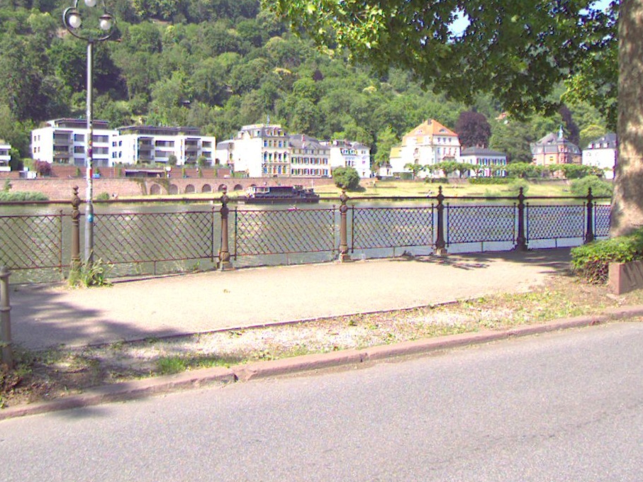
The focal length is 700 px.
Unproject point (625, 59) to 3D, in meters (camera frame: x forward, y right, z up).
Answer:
(12.07, 4.81, 2.85)

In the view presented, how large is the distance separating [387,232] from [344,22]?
4.44 meters

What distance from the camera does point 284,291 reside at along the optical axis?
9.04 meters

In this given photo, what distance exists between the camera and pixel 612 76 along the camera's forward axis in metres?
12.3

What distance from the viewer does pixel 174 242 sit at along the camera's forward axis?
34.7 ft

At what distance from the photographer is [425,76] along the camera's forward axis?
13178 mm

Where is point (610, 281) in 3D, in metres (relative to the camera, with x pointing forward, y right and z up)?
(10.44, 3.84, -0.49)

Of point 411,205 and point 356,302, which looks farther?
point 411,205

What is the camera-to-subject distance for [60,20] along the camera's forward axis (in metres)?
8.63

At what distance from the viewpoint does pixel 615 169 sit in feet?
40.6

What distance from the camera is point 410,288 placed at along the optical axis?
9821mm

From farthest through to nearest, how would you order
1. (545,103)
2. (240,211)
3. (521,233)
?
(545,103), (521,233), (240,211)

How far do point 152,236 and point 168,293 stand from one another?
213 cm

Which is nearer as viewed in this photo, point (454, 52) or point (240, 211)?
point (240, 211)

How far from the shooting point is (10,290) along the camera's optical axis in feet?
26.9

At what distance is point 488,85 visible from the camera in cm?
2018

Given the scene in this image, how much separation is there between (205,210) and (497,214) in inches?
283

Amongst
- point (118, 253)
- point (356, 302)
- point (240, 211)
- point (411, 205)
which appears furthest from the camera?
point (411, 205)

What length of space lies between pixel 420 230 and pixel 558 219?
4.51 m

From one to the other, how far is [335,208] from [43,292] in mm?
5757

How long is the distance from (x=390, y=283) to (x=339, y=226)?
8.78 ft

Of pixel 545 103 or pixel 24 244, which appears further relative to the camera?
pixel 545 103

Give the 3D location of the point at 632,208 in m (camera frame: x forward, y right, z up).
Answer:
(12.27, 4.87, 0.55)
